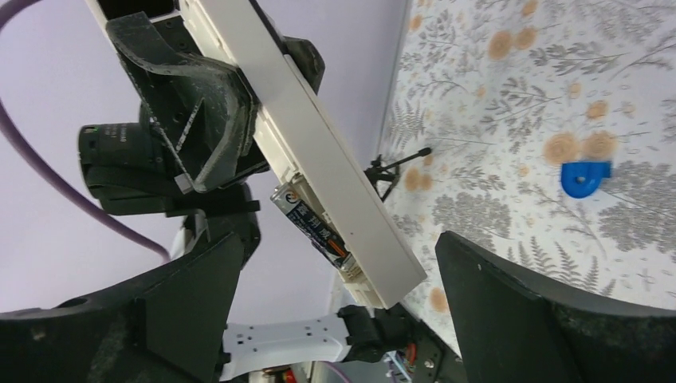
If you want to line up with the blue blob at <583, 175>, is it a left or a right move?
Easy: right.
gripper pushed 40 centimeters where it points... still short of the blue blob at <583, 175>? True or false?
false
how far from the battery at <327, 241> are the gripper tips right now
1.5 centimeters from the fingertips.
